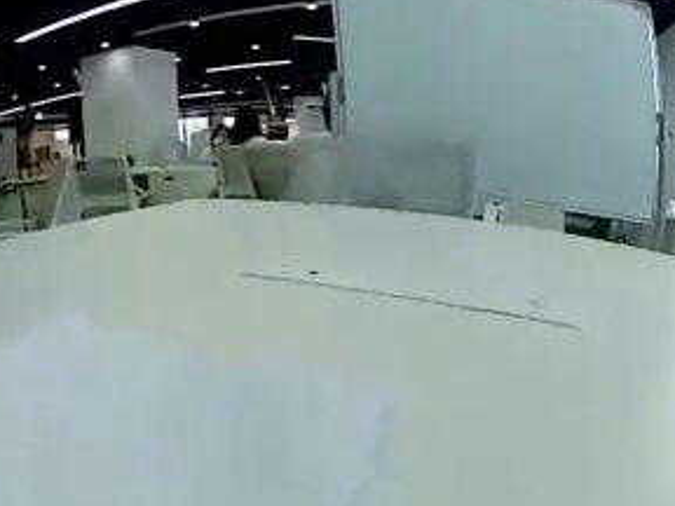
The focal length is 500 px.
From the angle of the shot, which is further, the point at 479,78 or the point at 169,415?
the point at 479,78

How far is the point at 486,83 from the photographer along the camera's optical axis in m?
1.16

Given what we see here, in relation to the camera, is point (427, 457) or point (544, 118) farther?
point (544, 118)

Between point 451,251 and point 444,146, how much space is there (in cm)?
50.6

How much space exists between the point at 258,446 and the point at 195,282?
0.855 feet

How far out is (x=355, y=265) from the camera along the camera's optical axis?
499 millimetres

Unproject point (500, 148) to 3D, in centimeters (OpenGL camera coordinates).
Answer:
(42.4, 26.9, -119.5)

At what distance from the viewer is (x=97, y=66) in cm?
480.0

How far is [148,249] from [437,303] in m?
0.35

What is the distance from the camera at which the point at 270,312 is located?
1.123 ft

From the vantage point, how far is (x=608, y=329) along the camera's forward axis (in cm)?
35.8

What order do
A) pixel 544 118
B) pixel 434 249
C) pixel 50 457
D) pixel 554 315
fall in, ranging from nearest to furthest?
pixel 50 457
pixel 554 315
pixel 434 249
pixel 544 118

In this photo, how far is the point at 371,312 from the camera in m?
0.35

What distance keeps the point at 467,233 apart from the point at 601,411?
560mm

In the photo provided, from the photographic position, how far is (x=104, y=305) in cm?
33.6

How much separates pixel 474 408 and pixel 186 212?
0.77 m

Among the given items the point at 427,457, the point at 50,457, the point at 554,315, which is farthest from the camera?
the point at 554,315

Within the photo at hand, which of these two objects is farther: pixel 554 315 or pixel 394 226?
pixel 394 226

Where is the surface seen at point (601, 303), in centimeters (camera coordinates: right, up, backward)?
(25.9, -3.5, -42.8)

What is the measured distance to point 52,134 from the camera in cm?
466.8

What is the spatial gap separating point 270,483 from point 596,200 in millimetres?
1269

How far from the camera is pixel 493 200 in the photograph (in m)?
1.23

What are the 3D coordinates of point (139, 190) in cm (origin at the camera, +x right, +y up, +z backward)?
(-143.9, 49.2, -344.0)
